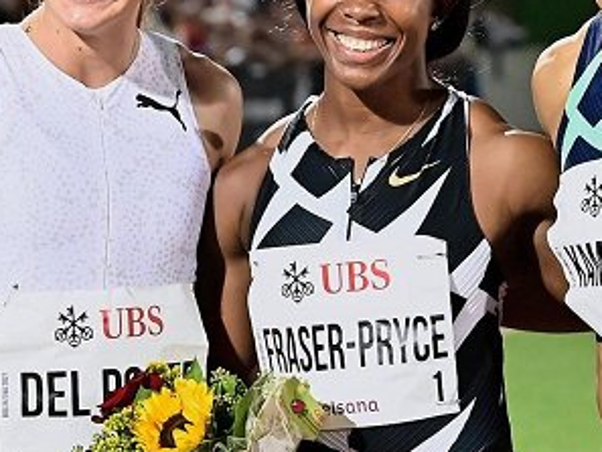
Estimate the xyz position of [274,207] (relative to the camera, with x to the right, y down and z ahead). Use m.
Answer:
(-0.04, -0.03, 4.63)

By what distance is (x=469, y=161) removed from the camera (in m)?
4.59

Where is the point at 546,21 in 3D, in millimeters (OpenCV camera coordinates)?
(2789, -2327, 31485)

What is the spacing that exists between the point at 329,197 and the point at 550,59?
46 centimetres

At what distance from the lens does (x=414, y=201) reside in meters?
4.56

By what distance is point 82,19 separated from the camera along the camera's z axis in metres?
4.57

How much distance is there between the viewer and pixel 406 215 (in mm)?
4538

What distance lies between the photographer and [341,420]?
14.9ft

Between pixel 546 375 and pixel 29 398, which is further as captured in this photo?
pixel 546 375

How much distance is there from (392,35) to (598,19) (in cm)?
36

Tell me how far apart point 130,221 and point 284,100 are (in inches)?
695

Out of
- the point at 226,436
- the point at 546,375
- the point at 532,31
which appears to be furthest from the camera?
the point at 532,31

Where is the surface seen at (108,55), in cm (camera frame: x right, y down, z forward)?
(-33, -29, 471)

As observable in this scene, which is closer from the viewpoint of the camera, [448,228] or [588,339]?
[448,228]

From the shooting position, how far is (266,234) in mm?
4601

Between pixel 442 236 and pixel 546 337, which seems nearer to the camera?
pixel 442 236

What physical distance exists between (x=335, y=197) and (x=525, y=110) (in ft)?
78.6

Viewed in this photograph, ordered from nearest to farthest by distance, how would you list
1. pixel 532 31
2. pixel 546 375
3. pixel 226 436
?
pixel 226 436 < pixel 546 375 < pixel 532 31

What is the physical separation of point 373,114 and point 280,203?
0.22 m

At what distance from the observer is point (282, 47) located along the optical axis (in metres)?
24.7

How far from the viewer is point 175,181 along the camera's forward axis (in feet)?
15.3

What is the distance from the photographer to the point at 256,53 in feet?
79.4

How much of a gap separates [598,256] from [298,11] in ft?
2.54
